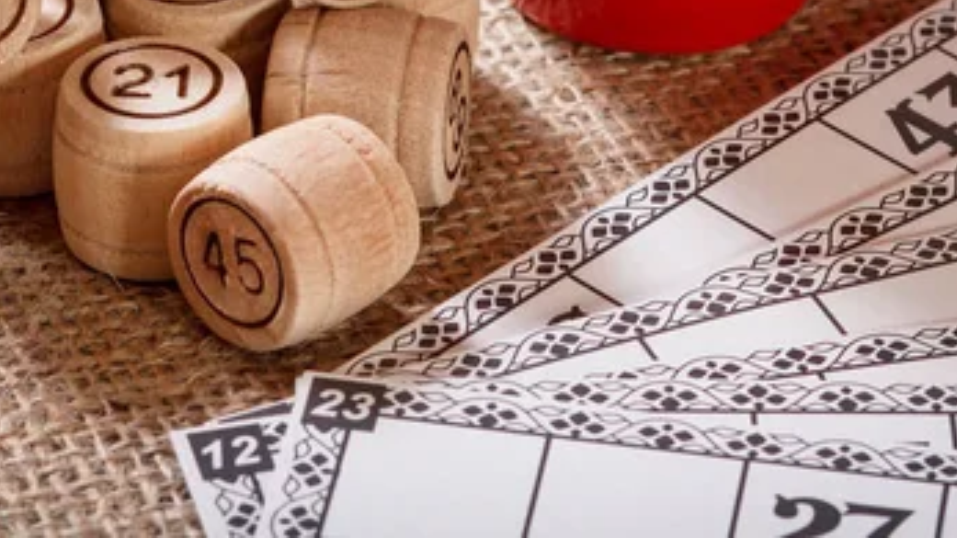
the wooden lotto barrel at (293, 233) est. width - 2.0 centimeters.
